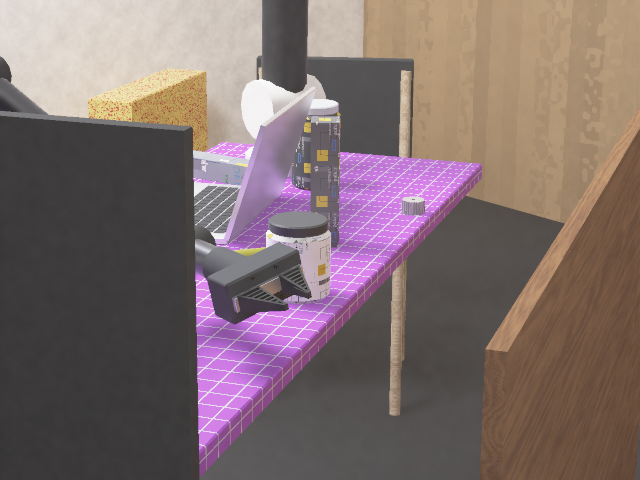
camera range gap the surface at (22, 74) over the gear @ (413, 206) (m) = 2.7
the box @ (326, 171) distance to camera (m) = 2.1
farther item, the surface at (438, 240) vs the surface at (284, 282) = surface at (438, 240)
the surface at (334, 132) observed depth (m) = 2.1
excess range of the surface at (454, 40) relative to the surface at (310, 244) (m) = 3.8
the surface at (314, 276) depth estimate (m) = 1.9
